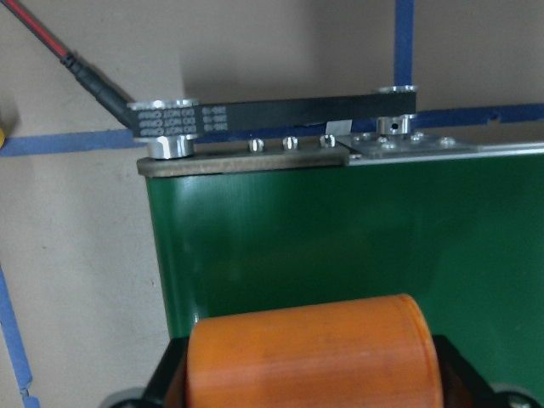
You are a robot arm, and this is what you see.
would 3 cm of forward travel leave the gripper short of the black connector at pixel (106, 95)
Reply YES or NO.
YES

How far back from the lens is the orange cylinder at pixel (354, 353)? (in cm)
12.6 cm

side-to-side offset of the black connector at pixel (106, 95) from fingertips
(in cm)
Left: 9.9 cm

